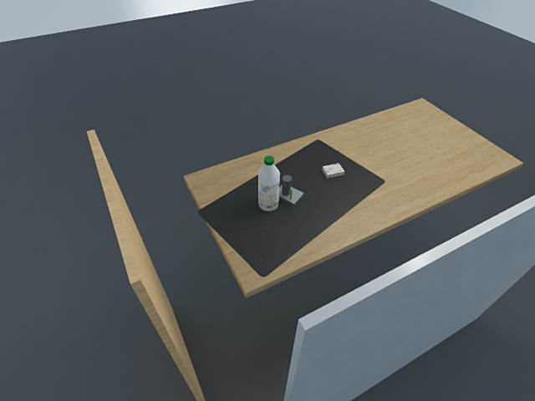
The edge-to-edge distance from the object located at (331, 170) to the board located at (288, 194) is 0.128 metres.
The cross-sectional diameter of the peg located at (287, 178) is 0.031 metres.
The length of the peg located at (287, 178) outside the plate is 0.069 metres.
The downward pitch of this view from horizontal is 47 degrees.
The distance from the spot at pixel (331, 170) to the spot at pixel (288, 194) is 0.203 metres.
